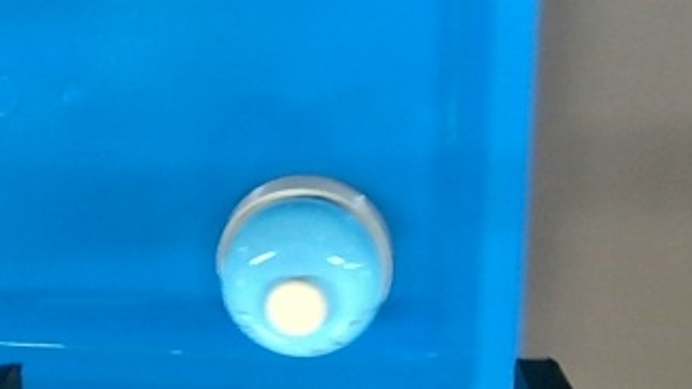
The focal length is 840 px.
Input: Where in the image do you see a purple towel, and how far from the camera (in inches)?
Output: The camera can't see the purple towel from here.
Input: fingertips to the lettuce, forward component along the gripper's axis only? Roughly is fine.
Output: I can't see the lettuce here.
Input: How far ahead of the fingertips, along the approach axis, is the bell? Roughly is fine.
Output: about 5 in
